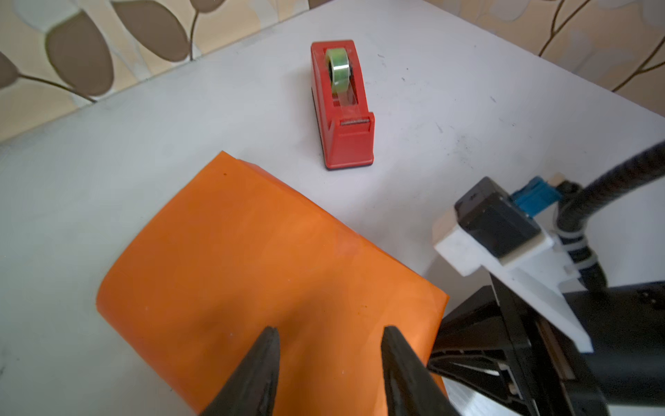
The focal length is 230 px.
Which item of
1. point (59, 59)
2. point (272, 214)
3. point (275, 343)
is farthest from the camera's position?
point (59, 59)

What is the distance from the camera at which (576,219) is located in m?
0.115

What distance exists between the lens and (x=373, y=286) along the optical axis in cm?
15.2

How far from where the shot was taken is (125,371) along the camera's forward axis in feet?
0.632

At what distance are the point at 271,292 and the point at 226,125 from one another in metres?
0.261

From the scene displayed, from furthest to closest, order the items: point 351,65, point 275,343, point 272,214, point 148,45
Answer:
1. point 148,45
2. point 351,65
3. point 272,214
4. point 275,343

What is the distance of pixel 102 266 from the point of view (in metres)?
0.231

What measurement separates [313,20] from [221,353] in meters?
0.536

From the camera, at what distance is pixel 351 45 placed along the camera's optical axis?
0.299 meters

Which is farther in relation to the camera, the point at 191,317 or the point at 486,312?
the point at 486,312

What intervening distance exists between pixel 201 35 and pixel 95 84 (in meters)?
0.178

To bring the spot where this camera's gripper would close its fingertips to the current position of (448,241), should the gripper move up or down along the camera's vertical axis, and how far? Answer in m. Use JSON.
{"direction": "up", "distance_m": 0.032}

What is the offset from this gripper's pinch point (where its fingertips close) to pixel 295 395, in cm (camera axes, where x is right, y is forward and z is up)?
(-1.9, 3.2, -4.5)

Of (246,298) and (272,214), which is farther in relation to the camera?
(272,214)

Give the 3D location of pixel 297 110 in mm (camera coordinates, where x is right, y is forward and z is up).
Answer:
(-50, 340, 132)

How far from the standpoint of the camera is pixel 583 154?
31.7 centimetres

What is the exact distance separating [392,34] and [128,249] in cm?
51.0

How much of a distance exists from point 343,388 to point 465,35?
1.889 ft

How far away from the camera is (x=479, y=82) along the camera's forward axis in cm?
38.2

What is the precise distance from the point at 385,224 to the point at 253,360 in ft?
0.681

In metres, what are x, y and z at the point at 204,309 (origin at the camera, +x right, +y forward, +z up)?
(-0.077, 0.140, -0.058)

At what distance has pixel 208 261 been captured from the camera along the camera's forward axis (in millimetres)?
151

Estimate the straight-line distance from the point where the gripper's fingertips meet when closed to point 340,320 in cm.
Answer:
5.1

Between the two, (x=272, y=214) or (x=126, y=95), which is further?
(x=126, y=95)

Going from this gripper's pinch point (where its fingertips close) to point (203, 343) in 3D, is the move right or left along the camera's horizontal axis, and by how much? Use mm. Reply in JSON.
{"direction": "left", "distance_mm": 73}

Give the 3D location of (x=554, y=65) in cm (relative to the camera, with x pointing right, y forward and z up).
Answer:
(39.6, 41.0, 23.6)

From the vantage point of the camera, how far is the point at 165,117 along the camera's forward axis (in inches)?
12.91
